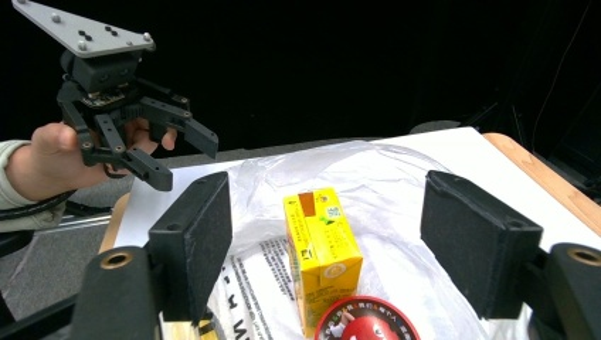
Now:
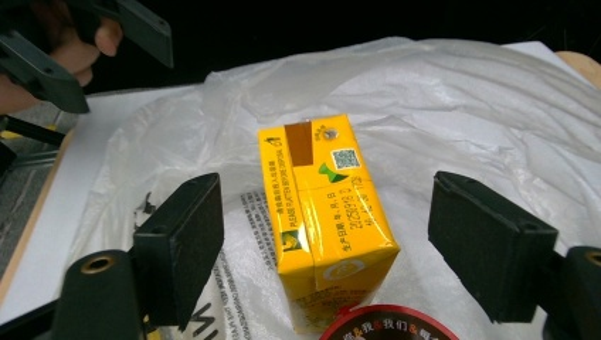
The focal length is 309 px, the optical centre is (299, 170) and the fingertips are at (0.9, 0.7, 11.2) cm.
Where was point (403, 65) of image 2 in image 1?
[366, 155]
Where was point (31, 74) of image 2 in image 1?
[145, 170]
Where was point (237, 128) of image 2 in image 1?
[262, 195]
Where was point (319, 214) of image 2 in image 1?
[320, 241]
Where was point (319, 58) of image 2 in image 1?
[315, 152]
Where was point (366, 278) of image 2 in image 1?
[347, 279]
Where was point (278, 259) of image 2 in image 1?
[299, 265]
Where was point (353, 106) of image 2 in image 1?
[338, 179]
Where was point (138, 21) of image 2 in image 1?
[197, 133]
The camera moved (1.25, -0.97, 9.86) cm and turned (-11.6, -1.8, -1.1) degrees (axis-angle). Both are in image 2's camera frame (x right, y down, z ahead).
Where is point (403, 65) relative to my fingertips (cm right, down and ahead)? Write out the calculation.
Same point in image 1: (366, 155)
Lens distortion: small
Without the rotation = (366, 155) rotated by (11.6, 1.8, 1.1) degrees = (379, 92)
Shift in y = 92 - 65 = 27 px
Pixels from centre = 92 - 170 = -78 px
Depth = (focal length * move down - pixels from centre * move ahead) / shift = (309 * (-0.97) - (-78) * 9.86) / 27 = (-299.73 - (-769.08)) / 27 = 469.35 / 27 = 17.4 cm
Right of the camera = (x - centre x) * depth / focal length = (403 - 299) * 17.4 / 309 = 5.9 cm
Down from the camera = (y - centre y) * depth / focal length = (65 - 170) * 17.4 / 309 = -5.9 cm
Offset = (right, down, depth) - fingertips = (5.9, -5.9, 17.4) - (0.9, 0.7, 11.2) = (5.0, -6.6, 6.2) cm
Between the fingers? no
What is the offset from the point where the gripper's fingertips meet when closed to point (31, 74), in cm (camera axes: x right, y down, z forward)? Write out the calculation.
Same point in image 1: (145, 170)
Lens distortion: small
Without the rotation = (145, 170) rotated by (11.6, 1.8, 1.1) degrees = (154, 104)
Shift in x = 154 - 31 = 123 px
Pixels from centre = 154 - 299 = -145 px
Depth = (focal length * move right - pixels from centre * move ahead) / shift = (309 * 1.25 - (-145) * 9.86) / 123 = (386.25 - (-1429.7)) / 123 = 1815.95 / 123 = 14.8 cm
Right of the camera ≈ -13.0 cm
Down from the camera ≈ -4.6 cm
Offset = (right, down, depth) - fingertips = (-13.0, -4.6, 14.8) - (0.9, 0.7, 11.2) = (-13.9, -5.3, 3.6) cm
Between the fingers? no
